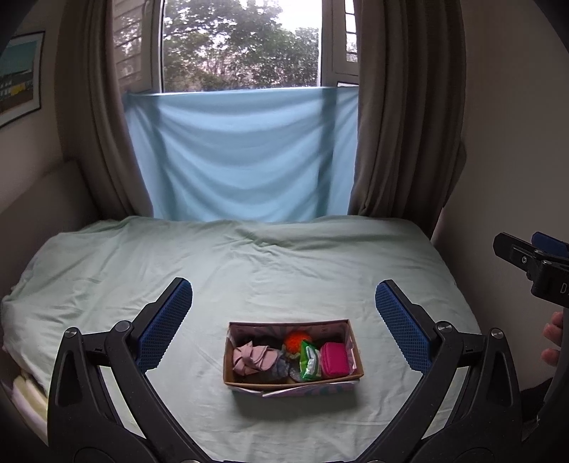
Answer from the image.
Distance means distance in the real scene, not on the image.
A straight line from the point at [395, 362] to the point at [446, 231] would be 77.2 centimeters long.
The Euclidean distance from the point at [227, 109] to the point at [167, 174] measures 49.7 centimeters.
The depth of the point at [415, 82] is 68.5 centimeters.
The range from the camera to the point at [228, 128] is 98.0 centimeters.
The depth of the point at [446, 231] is 90.7 centimeters.
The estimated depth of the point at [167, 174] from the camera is 109.3 centimeters.
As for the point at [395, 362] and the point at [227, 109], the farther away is the point at [227, 109].
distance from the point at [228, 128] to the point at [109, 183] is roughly 71.9 centimeters
